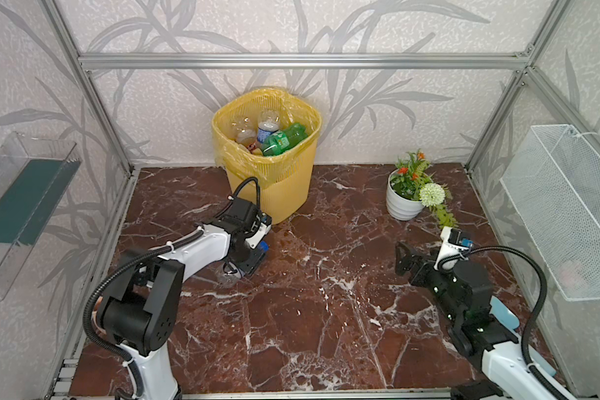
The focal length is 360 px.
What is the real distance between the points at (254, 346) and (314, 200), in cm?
47.8
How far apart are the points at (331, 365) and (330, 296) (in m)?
0.17
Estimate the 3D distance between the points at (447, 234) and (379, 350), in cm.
32.7
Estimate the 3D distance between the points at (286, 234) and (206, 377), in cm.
42.8
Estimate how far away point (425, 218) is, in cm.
109.5
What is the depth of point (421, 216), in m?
1.09
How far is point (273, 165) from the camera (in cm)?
86.1
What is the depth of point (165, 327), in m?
0.51
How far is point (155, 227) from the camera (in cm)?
108.0
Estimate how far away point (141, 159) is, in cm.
124.7
